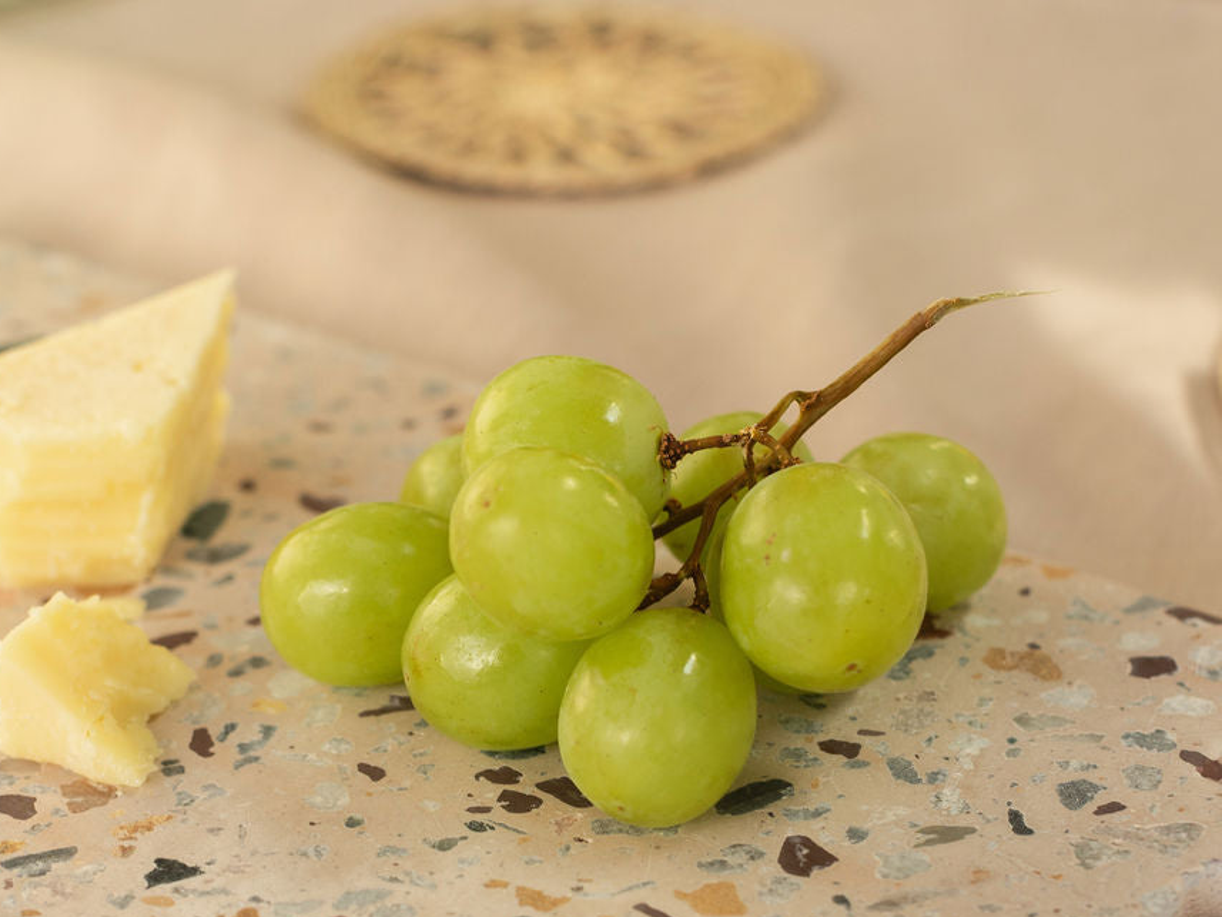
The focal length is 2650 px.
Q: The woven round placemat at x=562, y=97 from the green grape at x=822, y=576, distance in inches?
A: 11.2 inches
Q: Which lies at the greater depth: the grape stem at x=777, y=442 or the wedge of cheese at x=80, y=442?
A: the wedge of cheese
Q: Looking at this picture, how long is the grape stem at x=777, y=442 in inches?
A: 2.4 inches
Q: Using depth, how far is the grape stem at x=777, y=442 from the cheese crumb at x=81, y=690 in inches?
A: 3.7 inches
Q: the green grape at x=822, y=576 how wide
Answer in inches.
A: 0.9 inches
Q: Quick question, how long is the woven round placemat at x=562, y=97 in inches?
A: 4.4 inches
